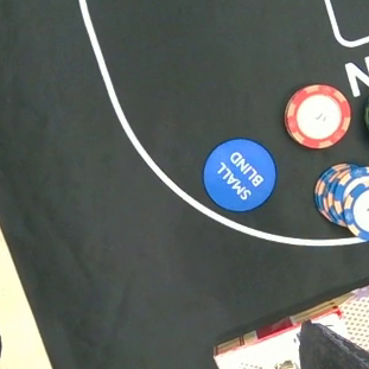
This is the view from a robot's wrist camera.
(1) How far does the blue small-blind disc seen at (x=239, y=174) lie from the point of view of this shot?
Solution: 34.6 cm
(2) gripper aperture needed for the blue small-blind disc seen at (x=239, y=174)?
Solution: 4.9 cm
